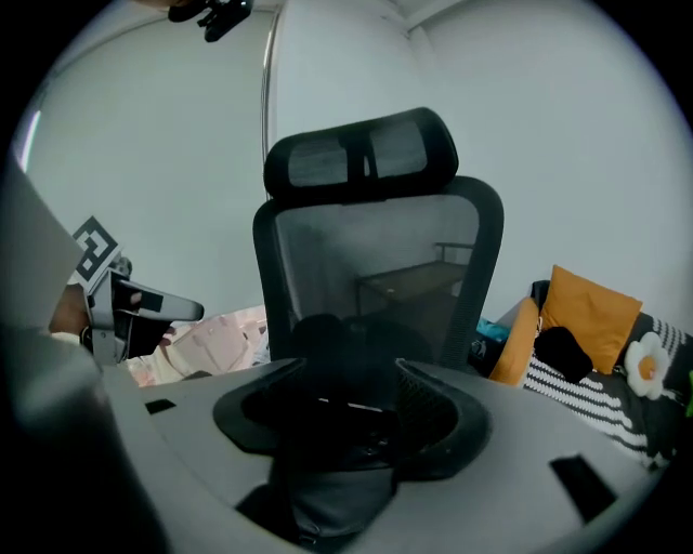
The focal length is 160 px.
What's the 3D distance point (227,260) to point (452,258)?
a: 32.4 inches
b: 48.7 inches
a
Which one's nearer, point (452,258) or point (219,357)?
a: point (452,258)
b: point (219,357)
a
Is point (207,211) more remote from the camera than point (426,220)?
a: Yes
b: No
a
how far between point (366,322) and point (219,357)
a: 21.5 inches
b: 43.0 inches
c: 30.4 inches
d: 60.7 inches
c
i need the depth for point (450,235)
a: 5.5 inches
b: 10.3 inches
b
